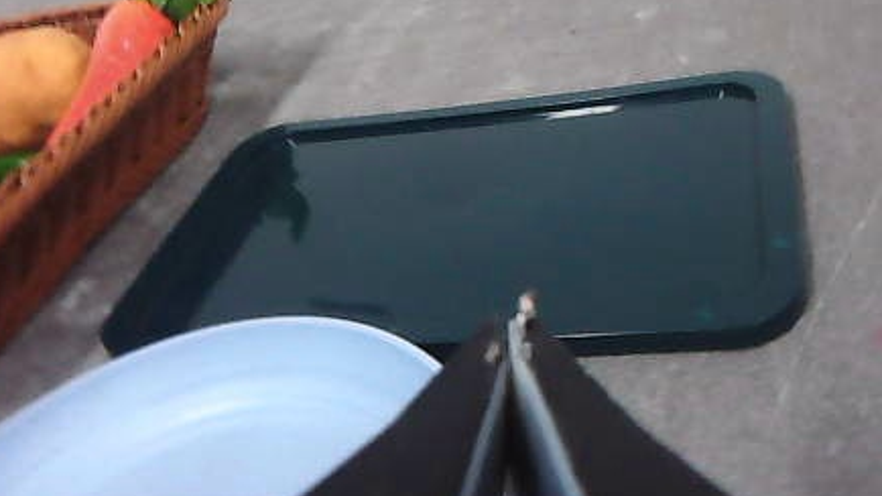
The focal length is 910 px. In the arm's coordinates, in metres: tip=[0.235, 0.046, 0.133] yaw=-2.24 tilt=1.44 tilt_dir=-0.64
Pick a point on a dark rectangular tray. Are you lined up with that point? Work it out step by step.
Dark rectangular tray: at (515, 208)
Going straight down, the gripper lands: below the image
Gap right in the image ≈ -0.023 m
Gap up in the image ≈ 0.222 m
Image right, in the arm's axes = (cos(yaw), sin(yaw)) = (cos(-2.24), sin(-2.24)) = (-0.620, -0.784)
Image up, in the arm's axes = (-sin(yaw), cos(yaw)) = (0.784, -0.620)
Move = gap right × image right + gap up × image up = -0.023 × (-0.620, -0.784) + 0.222 × (0.784, -0.620) = (0.188, -0.120) m
Goal = tip + move = (0.235, 0.046) + (0.188, -0.120) = (0.423, -0.074) m
Length of the move = √(0.188² + (-0.120)²) = 0.223 m
Lined up (within 0.02 m)? 0.223 ≥ 0.02, so no
